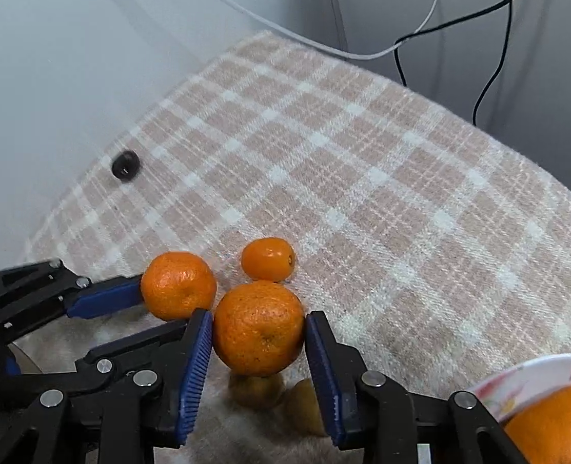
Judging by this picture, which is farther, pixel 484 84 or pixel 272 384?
pixel 484 84

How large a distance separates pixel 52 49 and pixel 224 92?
0.522ft

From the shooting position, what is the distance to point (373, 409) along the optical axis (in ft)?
0.231

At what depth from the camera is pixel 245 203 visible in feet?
0.642

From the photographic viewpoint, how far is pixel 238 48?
0.279m

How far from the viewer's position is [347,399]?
0.073 m

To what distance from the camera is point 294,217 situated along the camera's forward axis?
0.603 ft

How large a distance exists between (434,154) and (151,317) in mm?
201

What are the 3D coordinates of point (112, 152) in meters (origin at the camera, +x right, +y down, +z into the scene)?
(-0.159, -0.076, 0.257)

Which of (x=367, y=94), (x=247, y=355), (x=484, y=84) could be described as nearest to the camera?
(x=247, y=355)

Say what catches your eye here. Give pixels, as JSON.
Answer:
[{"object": "white flowered bowl", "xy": [561, 366]}]

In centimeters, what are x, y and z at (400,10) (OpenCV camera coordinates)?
(14.4, -26.1, 29.0)

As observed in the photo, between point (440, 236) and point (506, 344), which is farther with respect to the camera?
point (440, 236)

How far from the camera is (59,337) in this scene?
0.180m

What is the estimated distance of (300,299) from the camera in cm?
16.2

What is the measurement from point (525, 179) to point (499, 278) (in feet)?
0.235

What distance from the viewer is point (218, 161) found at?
0.712 ft

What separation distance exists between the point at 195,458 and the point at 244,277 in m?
0.107
